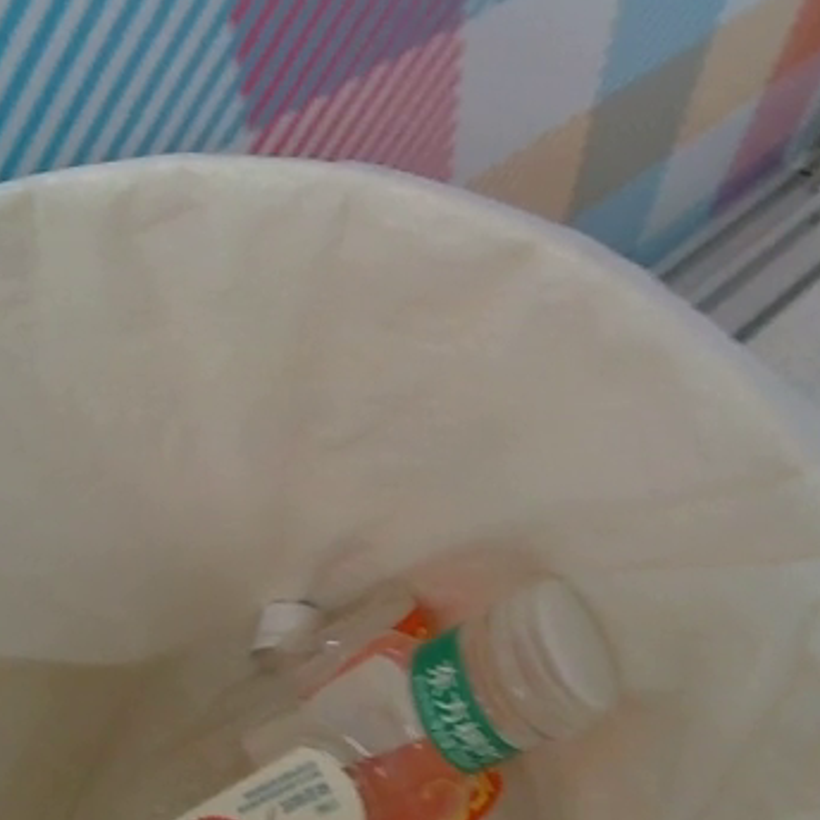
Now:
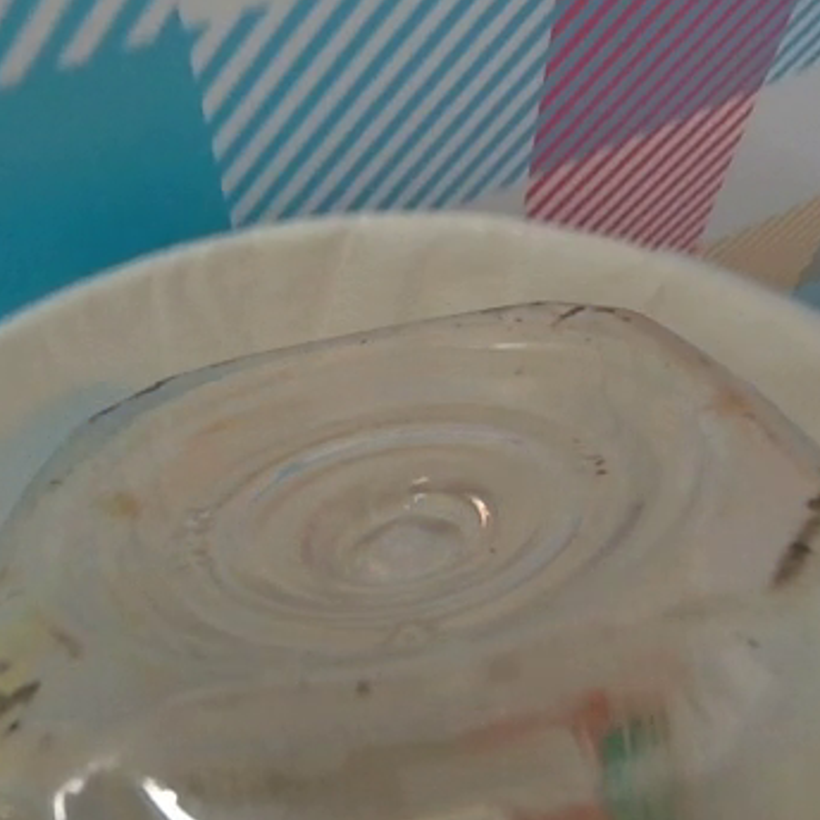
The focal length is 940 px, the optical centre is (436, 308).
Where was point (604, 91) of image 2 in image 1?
[300, 37]
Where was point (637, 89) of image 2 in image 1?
[335, 32]
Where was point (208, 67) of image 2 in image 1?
out of view
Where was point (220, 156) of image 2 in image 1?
out of view
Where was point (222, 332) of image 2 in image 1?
out of view
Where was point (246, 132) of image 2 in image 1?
out of view
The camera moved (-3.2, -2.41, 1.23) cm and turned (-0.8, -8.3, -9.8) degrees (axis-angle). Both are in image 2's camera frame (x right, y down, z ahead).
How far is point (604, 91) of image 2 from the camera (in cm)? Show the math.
In image 1: (300, 37)
Lens distortion: small
With the camera's turn undone = (300, 37) rotated by (0.8, 8.3, 9.8) degrees = (485, 17)
Parallax in x = 485 - 604 = -119 px
Pixels from centre = 485 - 436 = 49 px
Depth = (focal length × move right - pixels from centre × move ahead) / parallax = (940 × (-3.2) - 49 × 1.23) / (-119) = (-3008 - 60.27) / (-119) = -3068.27 / (-119) = 25.8 cm
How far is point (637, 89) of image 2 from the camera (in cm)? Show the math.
In image 1: (335, 32)
Lens distortion: small
With the camera's turn undone = (335, 32) rotated by (0.8, 8.3, 9.8) degrees = (520, 17)
Parallax in x = 520 - 637 = -117 px
Pixels from centre = 520 - 436 = 84 px
Depth = (focal length × move right - pixels from centre × move ahead) / parallax = (940 × (-3.2) - 84 × 1.23) / (-117) = (-3008 - 103.32) / (-117) = -3111.32 / (-117) = 26.6 cm
